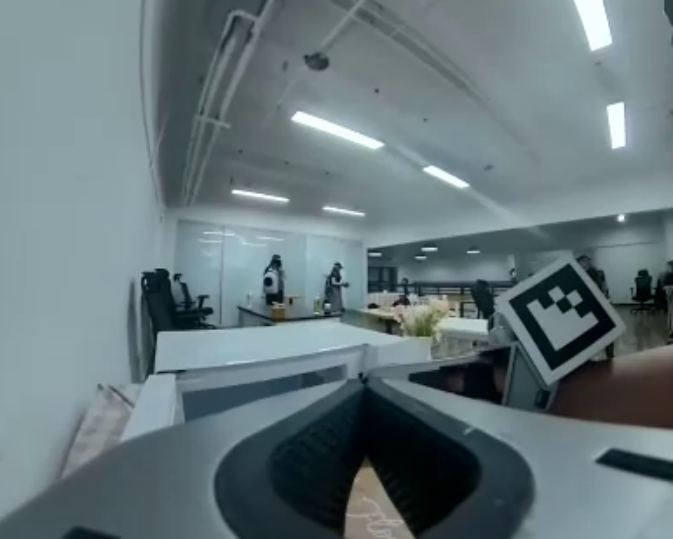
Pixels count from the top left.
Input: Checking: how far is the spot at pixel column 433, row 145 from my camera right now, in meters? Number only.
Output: 4.1
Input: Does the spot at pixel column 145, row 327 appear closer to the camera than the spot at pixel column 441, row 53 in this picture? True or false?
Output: False
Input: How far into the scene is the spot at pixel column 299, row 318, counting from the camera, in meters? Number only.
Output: 2.4
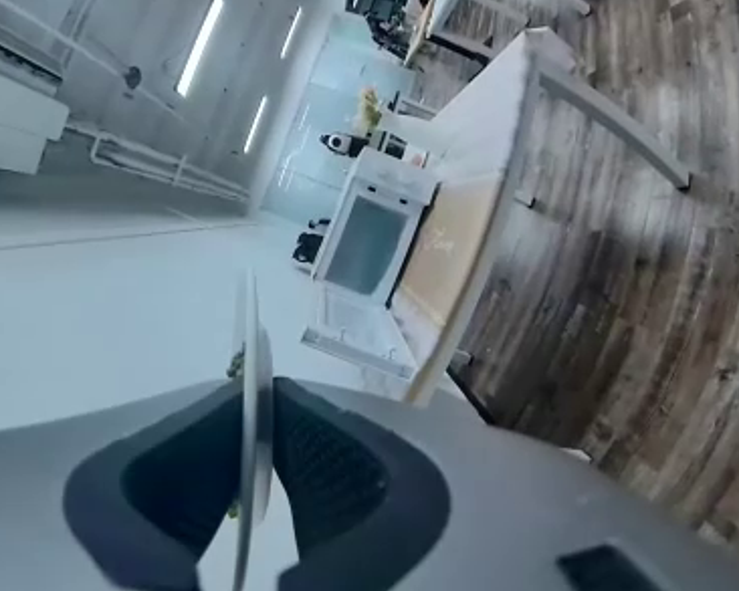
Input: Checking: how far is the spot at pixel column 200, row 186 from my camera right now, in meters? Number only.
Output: 3.3
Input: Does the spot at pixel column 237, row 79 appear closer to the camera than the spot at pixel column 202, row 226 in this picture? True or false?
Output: False
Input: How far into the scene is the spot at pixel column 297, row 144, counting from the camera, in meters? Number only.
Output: 5.4
